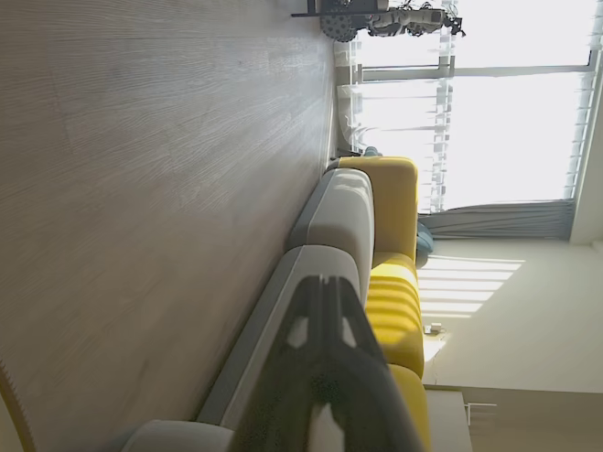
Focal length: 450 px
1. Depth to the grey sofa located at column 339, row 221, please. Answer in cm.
199.7 cm.
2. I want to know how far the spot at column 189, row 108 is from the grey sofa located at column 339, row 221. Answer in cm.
103.8 cm.
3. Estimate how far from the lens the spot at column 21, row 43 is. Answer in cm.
60.1 cm.
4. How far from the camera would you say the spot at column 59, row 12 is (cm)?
66.6 cm.
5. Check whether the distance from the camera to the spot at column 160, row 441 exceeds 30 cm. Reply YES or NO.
YES.
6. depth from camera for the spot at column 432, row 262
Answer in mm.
3513 mm.
